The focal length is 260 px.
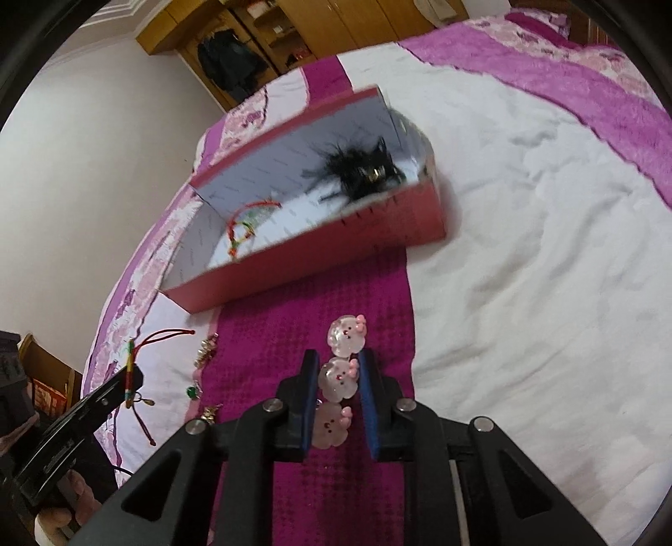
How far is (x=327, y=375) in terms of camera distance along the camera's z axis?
11.2cm

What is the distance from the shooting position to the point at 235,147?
769 millimetres

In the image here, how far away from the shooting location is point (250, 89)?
2179mm

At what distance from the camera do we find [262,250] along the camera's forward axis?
0.171 metres

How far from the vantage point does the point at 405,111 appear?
0.317m

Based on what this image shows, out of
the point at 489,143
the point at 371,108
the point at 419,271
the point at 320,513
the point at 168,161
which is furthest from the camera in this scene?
the point at 168,161

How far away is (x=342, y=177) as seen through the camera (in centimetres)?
21.3

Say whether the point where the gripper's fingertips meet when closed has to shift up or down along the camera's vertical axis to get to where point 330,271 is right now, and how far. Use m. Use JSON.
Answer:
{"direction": "up", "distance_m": 0.052}

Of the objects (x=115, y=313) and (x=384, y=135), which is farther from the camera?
(x=115, y=313)

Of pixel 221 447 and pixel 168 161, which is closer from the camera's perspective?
pixel 221 447

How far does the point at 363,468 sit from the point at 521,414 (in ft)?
0.264

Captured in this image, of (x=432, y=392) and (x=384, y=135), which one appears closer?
(x=432, y=392)

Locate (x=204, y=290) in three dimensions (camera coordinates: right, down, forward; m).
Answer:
(-0.120, -0.001, 0.213)

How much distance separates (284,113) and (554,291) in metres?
0.970

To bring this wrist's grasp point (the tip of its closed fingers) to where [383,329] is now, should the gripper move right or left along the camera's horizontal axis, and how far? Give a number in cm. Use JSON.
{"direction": "right", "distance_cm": 2.6}

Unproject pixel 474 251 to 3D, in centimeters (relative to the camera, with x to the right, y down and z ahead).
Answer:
(8.6, -2.5, 14.3)

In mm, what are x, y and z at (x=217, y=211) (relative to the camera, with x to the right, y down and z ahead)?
(-171, -116, 331)

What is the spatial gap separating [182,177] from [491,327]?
2519 millimetres

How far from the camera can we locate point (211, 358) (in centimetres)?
20.0

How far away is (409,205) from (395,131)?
156 millimetres

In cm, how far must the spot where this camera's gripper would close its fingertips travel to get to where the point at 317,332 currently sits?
4.0

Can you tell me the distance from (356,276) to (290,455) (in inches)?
5.13

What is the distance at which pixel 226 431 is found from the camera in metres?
0.069

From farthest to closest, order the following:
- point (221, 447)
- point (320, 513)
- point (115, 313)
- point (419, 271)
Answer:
point (115, 313) > point (419, 271) > point (320, 513) > point (221, 447)

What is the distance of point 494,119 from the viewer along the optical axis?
0.692ft

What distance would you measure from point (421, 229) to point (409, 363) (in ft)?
0.287

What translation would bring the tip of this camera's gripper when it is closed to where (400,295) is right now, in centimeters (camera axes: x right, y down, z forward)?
(3.8, -3.4, 2.4)
